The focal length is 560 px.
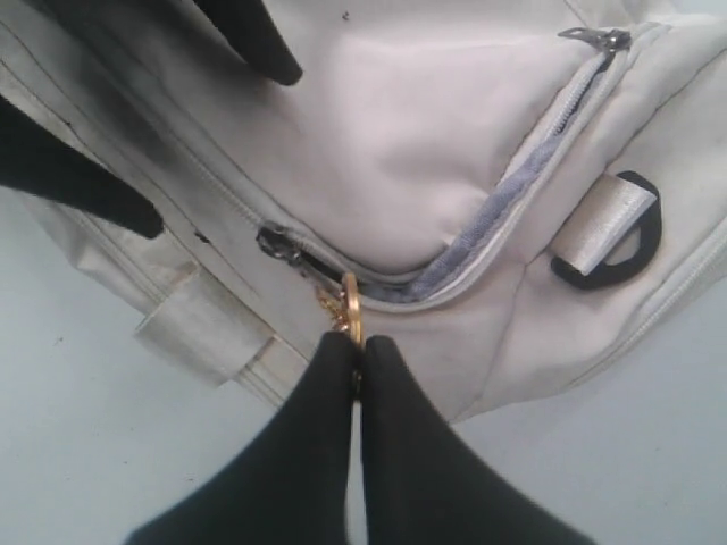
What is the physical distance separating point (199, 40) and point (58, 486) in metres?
0.278

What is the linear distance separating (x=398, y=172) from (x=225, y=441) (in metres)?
0.224

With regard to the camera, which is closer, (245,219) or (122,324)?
(245,219)

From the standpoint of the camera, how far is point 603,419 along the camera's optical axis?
42.9 cm

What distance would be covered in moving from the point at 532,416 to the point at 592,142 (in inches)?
10.53

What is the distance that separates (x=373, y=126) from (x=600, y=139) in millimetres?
88

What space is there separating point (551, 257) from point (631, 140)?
0.053m

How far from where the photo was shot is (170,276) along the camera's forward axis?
209mm

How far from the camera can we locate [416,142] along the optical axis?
0.749 ft

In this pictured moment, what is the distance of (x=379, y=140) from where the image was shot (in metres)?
0.232

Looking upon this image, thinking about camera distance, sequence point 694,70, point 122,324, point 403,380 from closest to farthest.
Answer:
point 403,380 < point 694,70 < point 122,324

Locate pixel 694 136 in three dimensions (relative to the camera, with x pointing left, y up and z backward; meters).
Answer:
(-0.121, 0.041, -0.206)

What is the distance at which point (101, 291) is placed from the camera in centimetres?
33.7

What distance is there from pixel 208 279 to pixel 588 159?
0.147m

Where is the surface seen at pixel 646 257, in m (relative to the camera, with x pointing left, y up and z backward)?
(-0.107, -0.003, -0.212)

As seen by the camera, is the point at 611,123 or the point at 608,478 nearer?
the point at 611,123

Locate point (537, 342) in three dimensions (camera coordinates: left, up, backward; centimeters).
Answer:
(-6.9, -3.6, -22.1)

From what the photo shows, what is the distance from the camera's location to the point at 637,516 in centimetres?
43.7

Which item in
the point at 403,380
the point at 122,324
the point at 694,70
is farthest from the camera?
the point at 122,324

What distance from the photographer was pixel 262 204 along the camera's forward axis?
219 millimetres

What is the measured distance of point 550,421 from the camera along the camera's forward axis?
0.418 meters

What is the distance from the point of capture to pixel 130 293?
212 mm
